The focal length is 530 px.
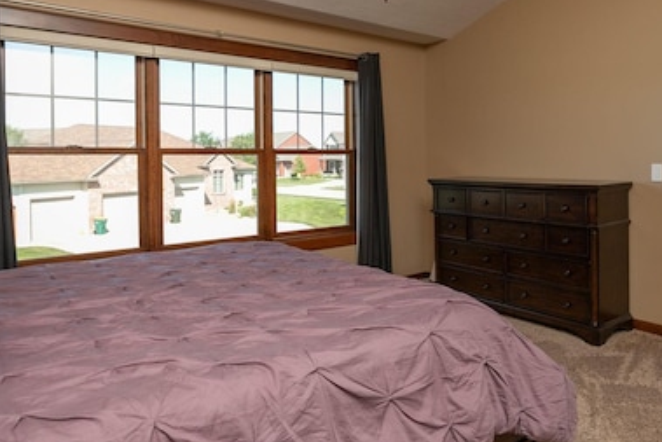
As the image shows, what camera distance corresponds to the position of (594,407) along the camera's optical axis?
2.57 metres

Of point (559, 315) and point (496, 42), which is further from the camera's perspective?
point (496, 42)

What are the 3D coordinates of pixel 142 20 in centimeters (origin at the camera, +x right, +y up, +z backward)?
(-124, 134, -351)

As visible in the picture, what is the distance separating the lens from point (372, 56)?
4.46m

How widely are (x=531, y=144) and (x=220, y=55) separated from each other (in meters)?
2.56

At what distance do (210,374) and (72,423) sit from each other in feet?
0.99

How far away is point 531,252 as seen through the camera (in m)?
3.68

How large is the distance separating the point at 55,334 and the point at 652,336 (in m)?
3.54

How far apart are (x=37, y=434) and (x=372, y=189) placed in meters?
3.55

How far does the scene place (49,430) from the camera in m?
1.18

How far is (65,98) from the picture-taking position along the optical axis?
11.4 ft

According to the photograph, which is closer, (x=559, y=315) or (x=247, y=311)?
(x=247, y=311)

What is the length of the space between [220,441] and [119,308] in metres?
0.93

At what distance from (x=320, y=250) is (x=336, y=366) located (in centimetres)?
309

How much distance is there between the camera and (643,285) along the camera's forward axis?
3587mm

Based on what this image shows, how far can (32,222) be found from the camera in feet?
11.6

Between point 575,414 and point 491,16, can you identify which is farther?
point 491,16

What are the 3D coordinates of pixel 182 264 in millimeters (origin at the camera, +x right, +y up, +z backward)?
(-740, -210, -2786)

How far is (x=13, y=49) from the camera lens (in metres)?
3.26

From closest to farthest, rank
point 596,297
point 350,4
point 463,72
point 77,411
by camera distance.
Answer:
point 77,411 < point 596,297 < point 350,4 < point 463,72

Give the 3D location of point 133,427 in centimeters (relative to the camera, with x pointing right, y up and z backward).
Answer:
(-41, -43, -122)

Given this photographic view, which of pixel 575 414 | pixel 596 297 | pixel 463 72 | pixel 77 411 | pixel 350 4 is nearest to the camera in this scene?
pixel 77 411

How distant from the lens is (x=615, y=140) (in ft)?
11.9
